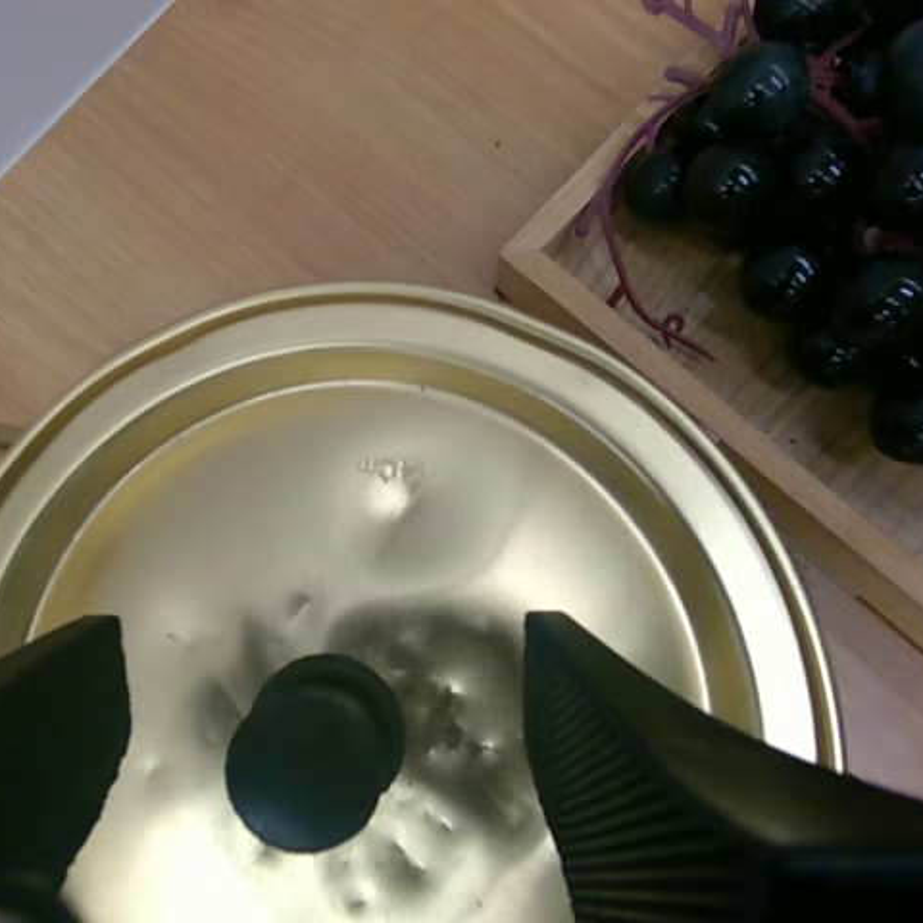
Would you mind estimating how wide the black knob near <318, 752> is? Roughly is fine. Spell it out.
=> two centimetres
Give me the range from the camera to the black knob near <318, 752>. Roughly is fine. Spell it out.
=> eleven centimetres
